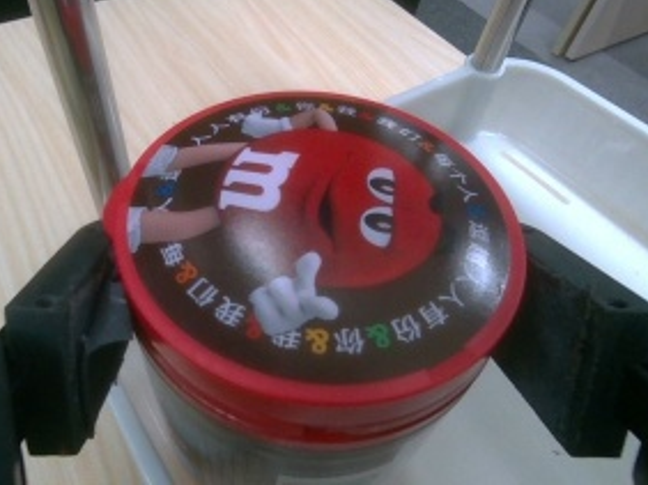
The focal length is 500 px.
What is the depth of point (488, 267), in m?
0.076
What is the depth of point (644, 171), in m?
0.188
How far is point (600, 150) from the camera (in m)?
0.198
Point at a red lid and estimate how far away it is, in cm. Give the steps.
Location: (313, 226)
Opposite edges: (137, 320), (509, 209)
Size in pixels = √((509 - 137)² + (320 - 209)²) = 388 px
True size ≈ 6.3 cm
Distance = focal length × true size / size in pixels = 500 × 6.3 / 388 = 8.1 cm
